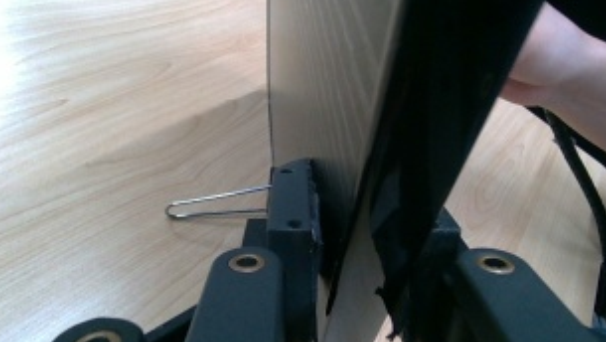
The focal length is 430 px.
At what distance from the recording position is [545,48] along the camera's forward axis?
0.869 feet

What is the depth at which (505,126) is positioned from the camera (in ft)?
1.766

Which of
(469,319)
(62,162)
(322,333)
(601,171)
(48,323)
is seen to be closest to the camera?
(469,319)

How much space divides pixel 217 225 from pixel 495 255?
0.227 metres

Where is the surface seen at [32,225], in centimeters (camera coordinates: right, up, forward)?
(-15.2, -3.1, 23.8)

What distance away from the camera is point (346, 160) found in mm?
71

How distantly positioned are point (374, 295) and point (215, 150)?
0.264m

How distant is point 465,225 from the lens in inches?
14.97

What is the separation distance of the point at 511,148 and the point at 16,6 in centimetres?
51.3

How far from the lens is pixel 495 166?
466 millimetres

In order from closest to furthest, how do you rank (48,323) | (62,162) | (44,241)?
(48,323), (44,241), (62,162)

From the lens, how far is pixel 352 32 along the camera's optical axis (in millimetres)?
67

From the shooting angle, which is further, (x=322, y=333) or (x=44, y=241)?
(x=44, y=241)

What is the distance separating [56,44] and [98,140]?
0.106 meters

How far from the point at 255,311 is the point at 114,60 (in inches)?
13.49

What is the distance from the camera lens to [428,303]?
81 millimetres

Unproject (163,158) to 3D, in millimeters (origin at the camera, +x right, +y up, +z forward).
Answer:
(-99, 9, 305)

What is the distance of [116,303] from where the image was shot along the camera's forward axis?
22.7 centimetres

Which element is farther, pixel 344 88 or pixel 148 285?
pixel 148 285

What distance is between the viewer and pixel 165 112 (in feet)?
1.100

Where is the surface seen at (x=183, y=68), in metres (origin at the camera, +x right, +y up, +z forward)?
(-0.104, 0.089, 0.378)

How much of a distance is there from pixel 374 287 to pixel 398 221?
17 mm

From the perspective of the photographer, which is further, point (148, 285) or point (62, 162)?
point (62, 162)
